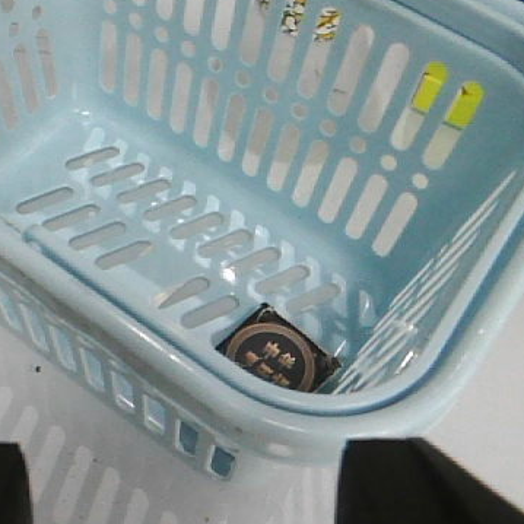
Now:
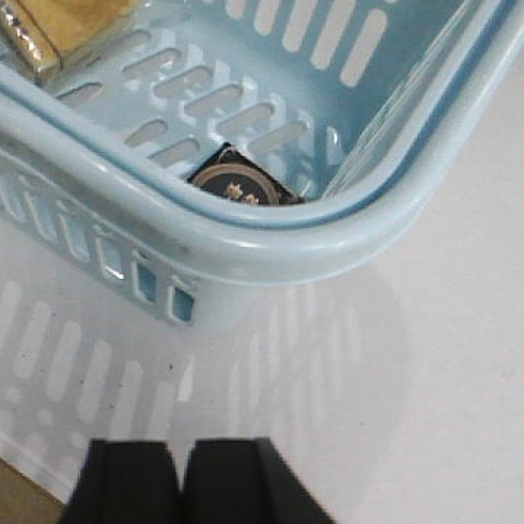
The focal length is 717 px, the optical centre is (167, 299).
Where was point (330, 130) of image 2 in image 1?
[363, 294]
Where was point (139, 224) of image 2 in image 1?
[196, 403]
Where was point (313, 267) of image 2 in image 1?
hidden
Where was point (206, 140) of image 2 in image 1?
[245, 298]
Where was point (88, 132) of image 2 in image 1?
[154, 318]
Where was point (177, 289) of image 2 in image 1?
[218, 448]
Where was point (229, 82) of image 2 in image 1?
[268, 245]
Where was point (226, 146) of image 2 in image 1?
[265, 306]
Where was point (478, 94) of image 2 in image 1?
[505, 297]
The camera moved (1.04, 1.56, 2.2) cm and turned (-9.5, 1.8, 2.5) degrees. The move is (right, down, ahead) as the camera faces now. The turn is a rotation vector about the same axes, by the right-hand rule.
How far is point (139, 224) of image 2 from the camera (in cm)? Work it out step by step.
Match in image 1: (196, 403)
Lens distortion: small
Corrected for the turn = (196, 403) rotated by (9.5, -1.8, -2.5) degrees = (175, 283)
Shift in y = 283 - 224 = 59 px
Pixels from centre = 283 - 299 = -16 px
Depth = (focal length * move down - pixels from centre * move ahead) / shift = (717 * 1.56 - (-16) * 2.2) / 59 = (1118.52 - (-35.2)) / 59 = 1153.72 / 59 = 19.6 cm
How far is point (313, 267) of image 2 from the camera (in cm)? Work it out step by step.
Match in image 1: hidden, so can't triangulate
Depth: about 19.8 cm
